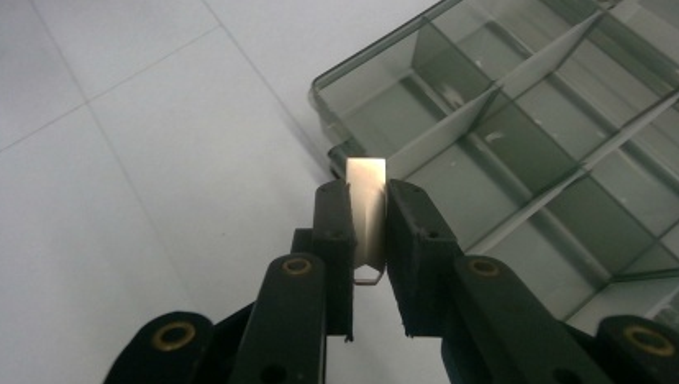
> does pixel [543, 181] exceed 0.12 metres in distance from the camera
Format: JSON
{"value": true}
